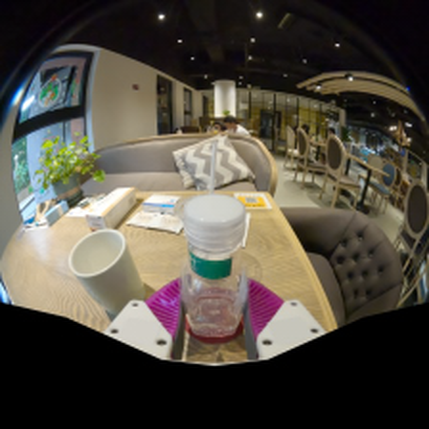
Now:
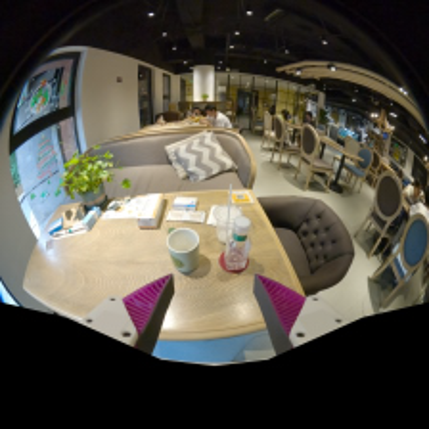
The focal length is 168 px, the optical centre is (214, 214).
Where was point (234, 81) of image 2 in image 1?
[256, 99]
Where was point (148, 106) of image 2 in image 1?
[168, 119]
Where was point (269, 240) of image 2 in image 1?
[296, 272]
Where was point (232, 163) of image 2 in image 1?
[249, 172]
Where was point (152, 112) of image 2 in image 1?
[172, 125]
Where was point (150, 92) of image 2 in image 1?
[170, 106]
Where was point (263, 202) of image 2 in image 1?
[287, 213]
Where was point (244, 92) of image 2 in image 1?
[267, 113]
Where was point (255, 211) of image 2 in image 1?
[274, 221]
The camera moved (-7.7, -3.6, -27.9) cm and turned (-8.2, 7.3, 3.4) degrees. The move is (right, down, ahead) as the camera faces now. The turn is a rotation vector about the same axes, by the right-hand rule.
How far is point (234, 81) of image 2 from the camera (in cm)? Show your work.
In image 1: (256, 99)
Lens distortion: too large to triangulate
Depth by eye ≈ 461.8 cm
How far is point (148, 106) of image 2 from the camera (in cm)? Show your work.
In image 1: (168, 119)
Lens distortion: too large to triangulate
Depth by eye ≈ 351.6 cm
